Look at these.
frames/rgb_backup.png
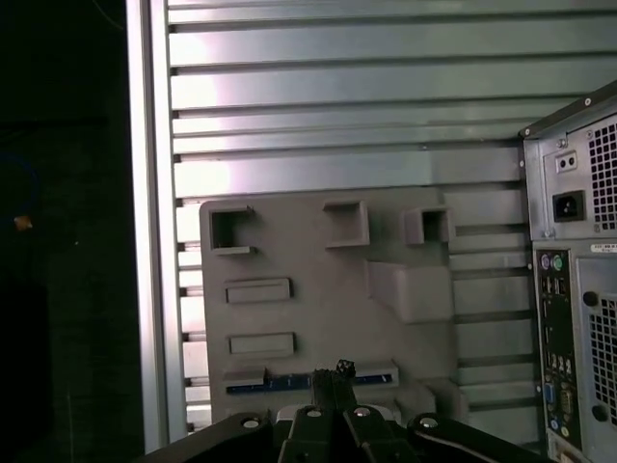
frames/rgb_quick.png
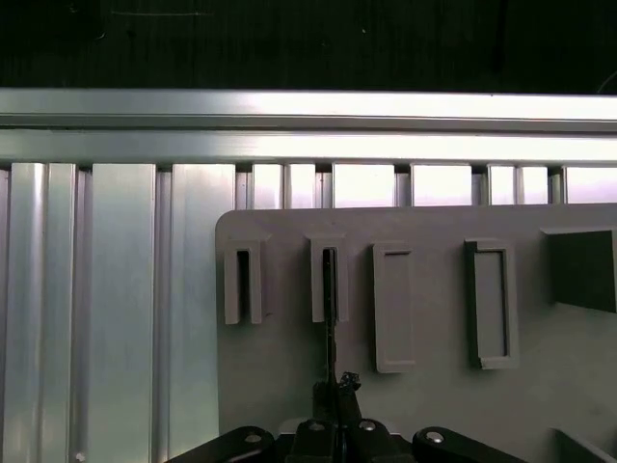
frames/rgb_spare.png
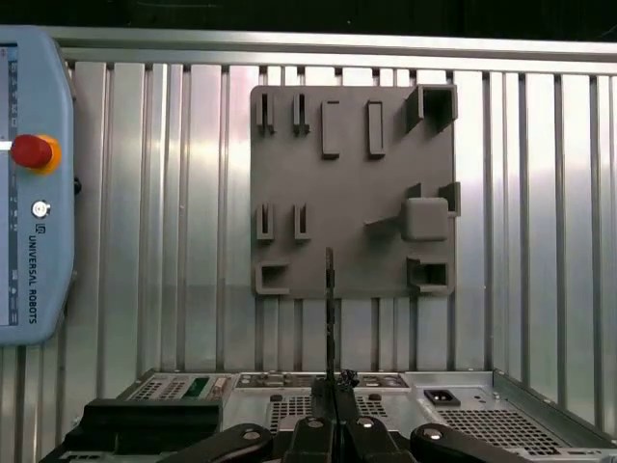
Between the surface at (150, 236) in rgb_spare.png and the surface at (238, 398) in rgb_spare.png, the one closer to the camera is the surface at (238, 398) in rgb_spare.png.
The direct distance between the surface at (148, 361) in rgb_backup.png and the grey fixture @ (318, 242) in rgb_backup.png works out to 183 mm.
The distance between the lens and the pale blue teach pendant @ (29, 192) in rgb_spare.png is 343 mm.
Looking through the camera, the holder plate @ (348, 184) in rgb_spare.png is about 390 mm away.
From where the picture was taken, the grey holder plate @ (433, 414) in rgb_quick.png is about 182 mm away.
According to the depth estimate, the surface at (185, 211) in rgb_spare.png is 389 mm from the camera.
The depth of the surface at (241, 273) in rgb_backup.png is 332 mm.
